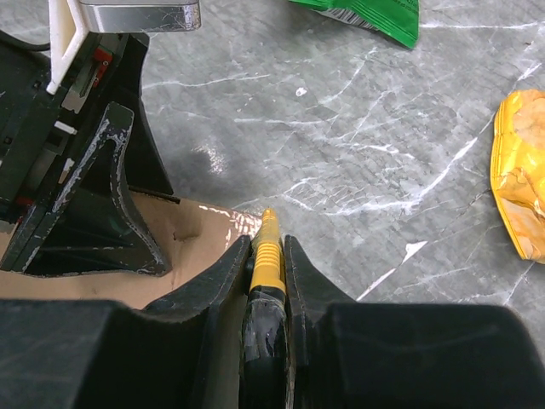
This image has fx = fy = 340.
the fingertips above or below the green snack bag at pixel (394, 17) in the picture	Below.
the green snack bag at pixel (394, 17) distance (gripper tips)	27.4cm.
